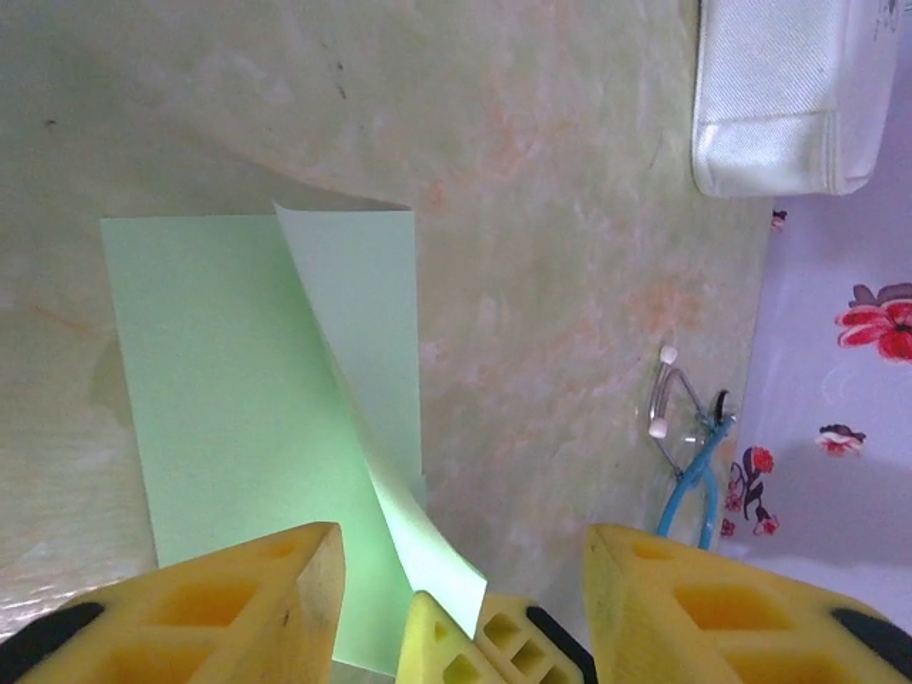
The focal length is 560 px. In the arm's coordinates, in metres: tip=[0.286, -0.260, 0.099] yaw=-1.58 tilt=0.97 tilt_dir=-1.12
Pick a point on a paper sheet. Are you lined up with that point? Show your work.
Paper sheet: pixel (254, 442)
Going straight down, the gripper lands at: (208, 423)
Offset right in the picture ~ 0.013 m
Offset up in the picture ~ -0.009 m
Picture right, in the arm's axes = (cos(yaw), sin(yaw)) = (cos(-1.58), sin(-1.58)) = (-0.009, -1.000)
Picture up, in the arm's axes = (-sin(yaw), cos(yaw)) = (1.000, -0.009)
Move = offset right * picture right + offset up * picture up = 0.013 * (-0.009, -1.000) + (-0.009) * (1.000, -0.009) = (-0.009, -0.013) m
Target = tip + move = (0.286, -0.260) + (-0.009, -0.013) = (0.277, -0.273) m
Length of the move = sqrt((-0.009)**2 + (-0.013)**2) = 0.016 m
Lined up (within 0.02 m)? 0.016 < 0.02, so yes
